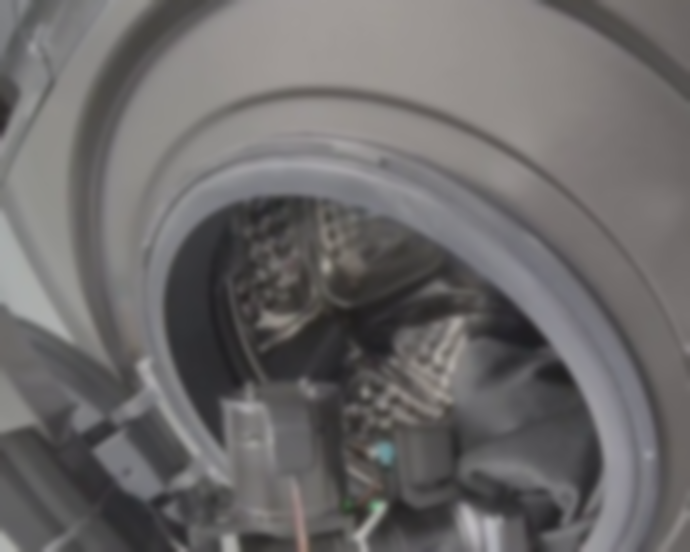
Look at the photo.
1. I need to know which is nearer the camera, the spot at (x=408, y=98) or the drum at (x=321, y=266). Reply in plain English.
The spot at (x=408, y=98) sits closer.
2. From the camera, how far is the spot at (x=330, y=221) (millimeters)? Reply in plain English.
578 mm or so.
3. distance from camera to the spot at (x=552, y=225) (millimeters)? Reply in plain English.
Somewhere near 136 mm.
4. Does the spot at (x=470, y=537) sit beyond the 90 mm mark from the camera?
yes
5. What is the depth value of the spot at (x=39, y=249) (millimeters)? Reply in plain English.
The depth is 351 mm.
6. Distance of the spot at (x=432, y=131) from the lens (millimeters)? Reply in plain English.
Around 147 mm.
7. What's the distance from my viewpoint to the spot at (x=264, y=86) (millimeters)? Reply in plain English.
174 mm.
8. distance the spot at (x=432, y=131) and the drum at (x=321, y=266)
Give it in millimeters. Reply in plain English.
Just about 471 mm.
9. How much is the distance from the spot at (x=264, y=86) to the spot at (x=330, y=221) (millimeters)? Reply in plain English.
Close to 405 mm.
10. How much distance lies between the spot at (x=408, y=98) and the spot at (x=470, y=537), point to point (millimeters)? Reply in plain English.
213 mm
